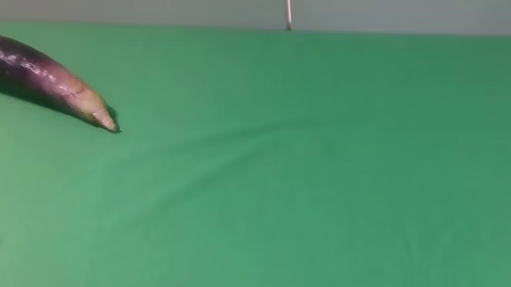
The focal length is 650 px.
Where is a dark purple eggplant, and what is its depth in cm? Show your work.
Location: (13, 67)
Endpoints: (41, 102), (56, 61)
Size in pixels = sqrt((56 - 41)^2 + (102 - 61)^2) = 44 px
Actual size ≈ 3.8 cm
Depth = focal length * actual size / size in pixels = 650 * 3.8 / 44 = 56.1 cm
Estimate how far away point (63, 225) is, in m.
0.487
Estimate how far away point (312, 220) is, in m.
0.492
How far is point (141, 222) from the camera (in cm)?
49.0
